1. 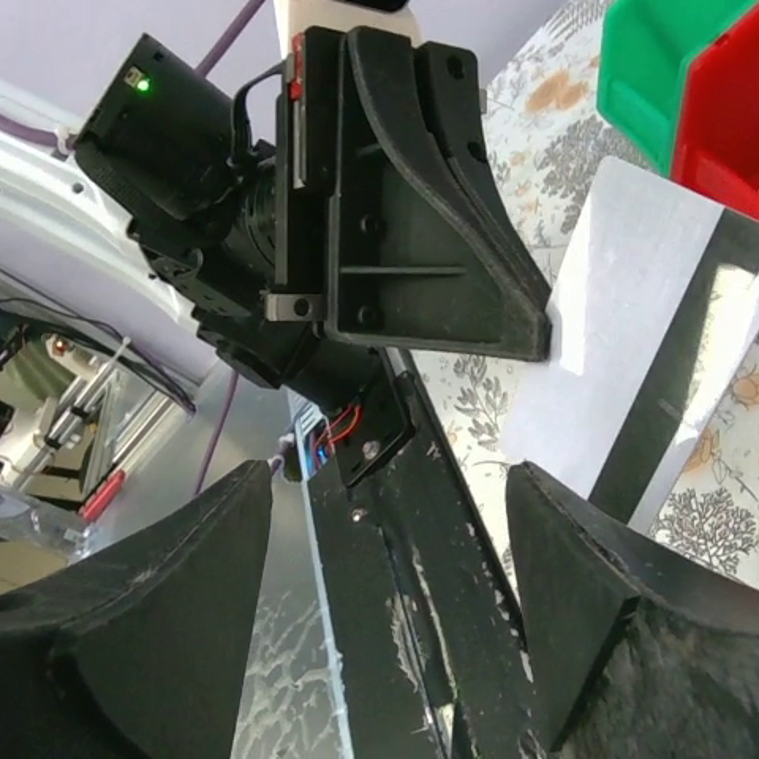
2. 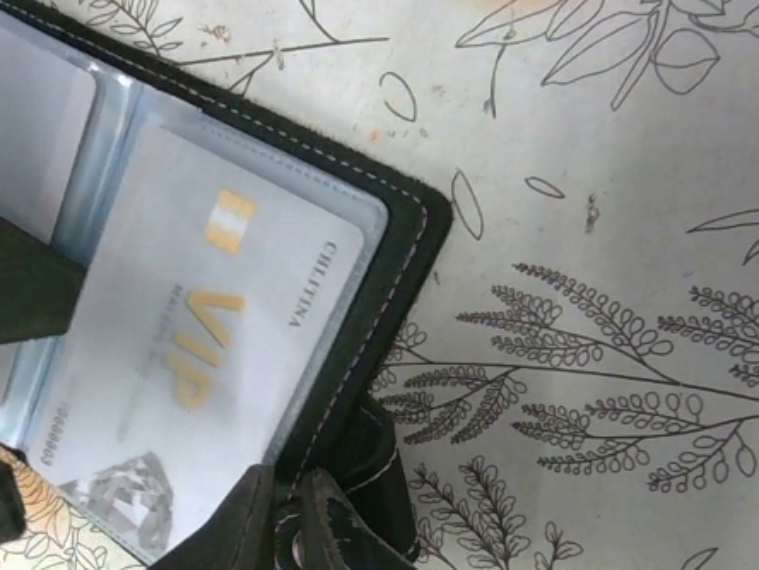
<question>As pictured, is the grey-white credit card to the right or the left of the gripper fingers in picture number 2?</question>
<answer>Left.</answer>
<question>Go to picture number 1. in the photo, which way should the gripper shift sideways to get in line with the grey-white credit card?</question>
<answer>Right.</answer>
